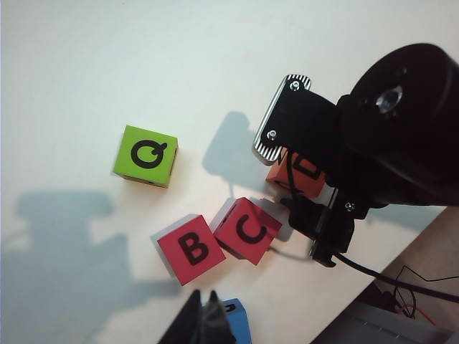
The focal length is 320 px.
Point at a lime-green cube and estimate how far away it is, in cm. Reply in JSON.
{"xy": [147, 153], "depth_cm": 32.7}
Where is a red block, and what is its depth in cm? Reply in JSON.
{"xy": [190, 247], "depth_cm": 32.1}
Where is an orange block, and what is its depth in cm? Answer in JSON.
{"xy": [308, 177], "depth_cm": 33.3}
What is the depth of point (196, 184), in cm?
38.0
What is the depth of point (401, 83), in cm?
15.8
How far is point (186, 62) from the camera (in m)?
0.397
